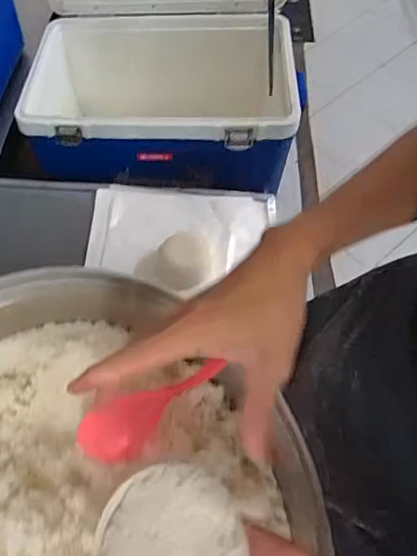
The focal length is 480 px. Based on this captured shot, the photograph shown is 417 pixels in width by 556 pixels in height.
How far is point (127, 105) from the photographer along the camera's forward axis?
41.29 inches

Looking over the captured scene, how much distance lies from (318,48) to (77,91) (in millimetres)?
1571

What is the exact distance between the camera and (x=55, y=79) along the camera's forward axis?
96.0cm

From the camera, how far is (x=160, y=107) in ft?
3.473

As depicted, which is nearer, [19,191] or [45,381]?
[45,381]

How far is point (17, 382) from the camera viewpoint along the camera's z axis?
1.926ft

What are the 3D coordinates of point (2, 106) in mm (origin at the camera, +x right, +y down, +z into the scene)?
(-447, -374, 950)

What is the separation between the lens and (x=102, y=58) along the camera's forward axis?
0.950m

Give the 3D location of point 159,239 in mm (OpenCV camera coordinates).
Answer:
(-85, -70, 798)

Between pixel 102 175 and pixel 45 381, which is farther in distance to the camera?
pixel 102 175

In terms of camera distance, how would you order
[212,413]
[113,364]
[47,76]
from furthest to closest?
[47,76]
[212,413]
[113,364]

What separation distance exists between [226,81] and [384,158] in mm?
698

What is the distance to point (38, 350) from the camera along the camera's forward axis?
57.3 cm

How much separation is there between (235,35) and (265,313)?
79.0 cm

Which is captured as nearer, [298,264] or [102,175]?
[298,264]

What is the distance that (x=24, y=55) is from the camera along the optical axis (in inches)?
36.58

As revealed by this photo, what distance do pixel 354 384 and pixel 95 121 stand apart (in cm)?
55.0

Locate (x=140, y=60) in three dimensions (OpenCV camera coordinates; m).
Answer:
(-0.147, -0.472, 0.968)

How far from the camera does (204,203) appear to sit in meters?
0.818

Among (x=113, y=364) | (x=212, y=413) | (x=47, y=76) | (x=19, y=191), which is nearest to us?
(x=113, y=364)

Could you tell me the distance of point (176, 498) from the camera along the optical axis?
319mm

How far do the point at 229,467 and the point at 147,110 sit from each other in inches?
31.70

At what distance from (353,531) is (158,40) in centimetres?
86.5
